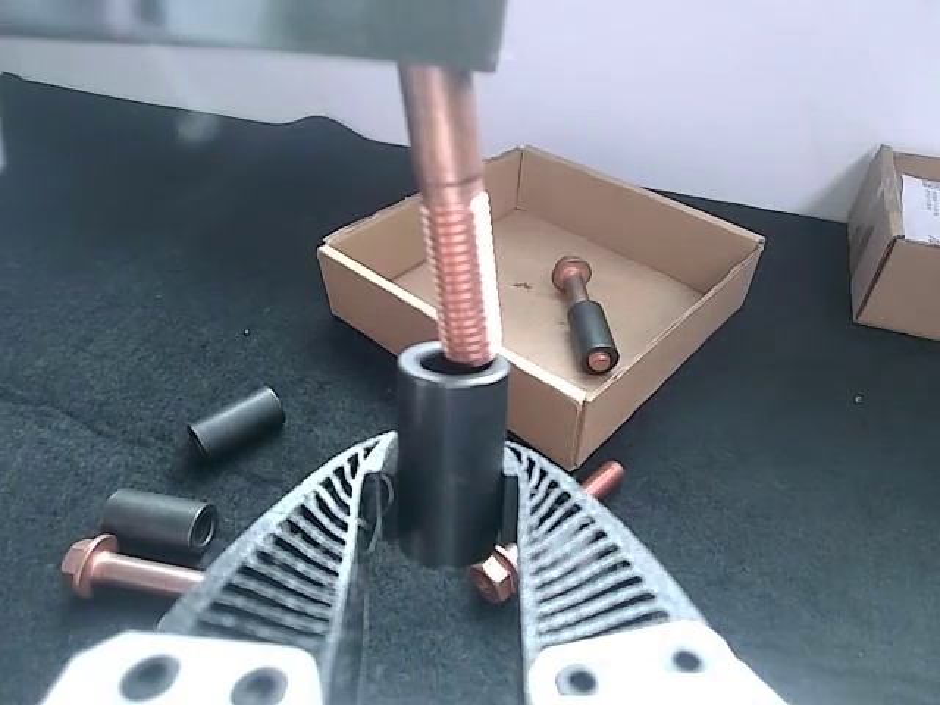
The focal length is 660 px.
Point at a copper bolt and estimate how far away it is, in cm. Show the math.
Pixel: (93, 561)
Opposite edges: (60, 566), (175, 566)
Size in pixels = 175 - 60 = 115 px
True size ~ 3.7 cm
Distance from the camera = focal length * true size / size in pixels = 660 * 3.7 / 115 = 21.2 cm
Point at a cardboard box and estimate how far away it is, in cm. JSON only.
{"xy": [673, 268], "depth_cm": 36.3}
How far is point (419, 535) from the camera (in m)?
0.12
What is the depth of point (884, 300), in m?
0.33
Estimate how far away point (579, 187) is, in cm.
39.0
